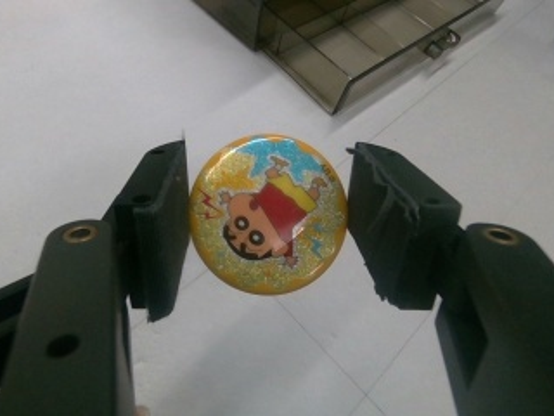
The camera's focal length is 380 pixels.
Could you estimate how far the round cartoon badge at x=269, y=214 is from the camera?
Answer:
93 millimetres.
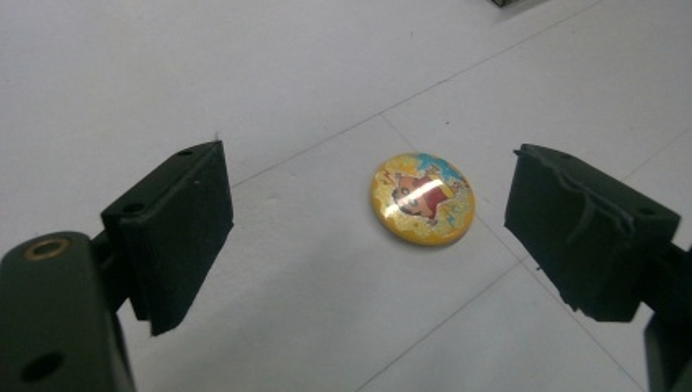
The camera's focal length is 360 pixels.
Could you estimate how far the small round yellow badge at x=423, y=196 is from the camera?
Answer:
145 millimetres.
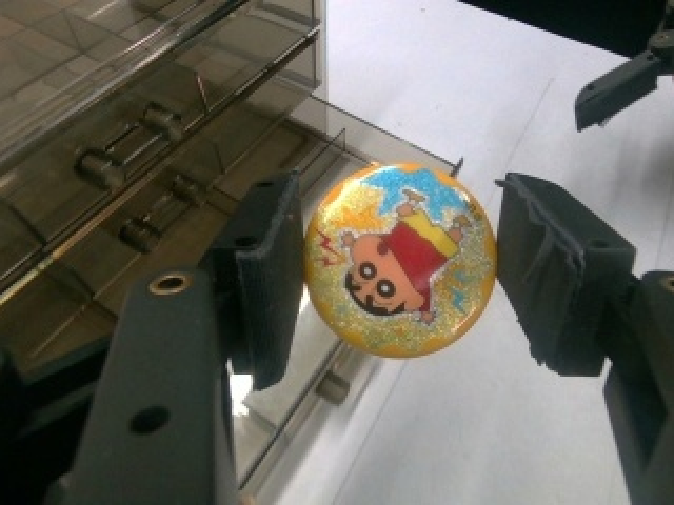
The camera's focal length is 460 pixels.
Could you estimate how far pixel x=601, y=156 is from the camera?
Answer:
275 millimetres.
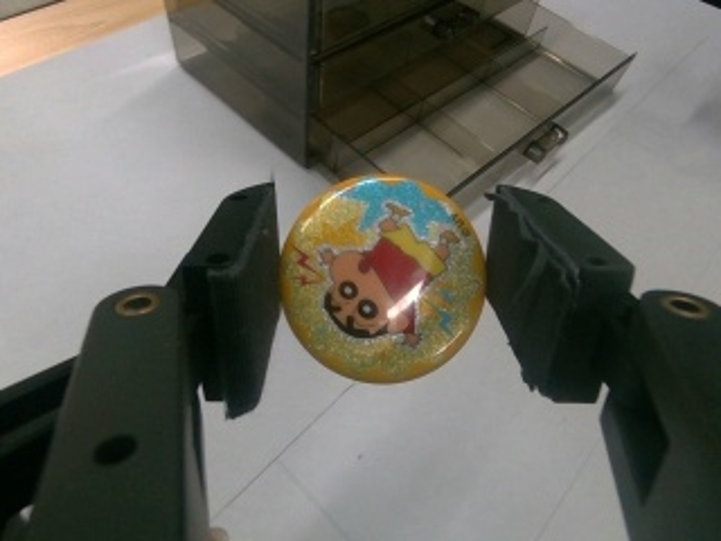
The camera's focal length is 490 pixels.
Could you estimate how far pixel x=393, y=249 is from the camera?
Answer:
93 millimetres.
